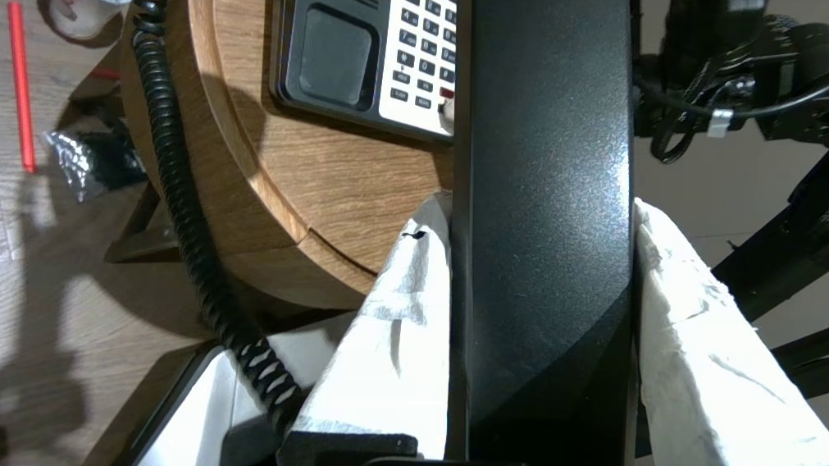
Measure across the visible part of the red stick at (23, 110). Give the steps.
Actual span ≈ 23.5 cm
Endpoints: (14, 0), (29, 172)
Apparent span = √((29 - 14)² + (172 - 0)²) = 173 px
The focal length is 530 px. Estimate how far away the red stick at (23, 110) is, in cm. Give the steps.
Depth = focal length · actual span / apparent span = 530 · 23.5 / 173 = 72.0 cm
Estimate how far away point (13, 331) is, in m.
0.692
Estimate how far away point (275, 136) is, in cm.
34.6
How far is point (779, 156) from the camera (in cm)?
87.3
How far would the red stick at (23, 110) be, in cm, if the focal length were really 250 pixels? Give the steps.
Depth = focal length · actual span / apparent span = 250 · 23.5 / 173 = 34.0 cm
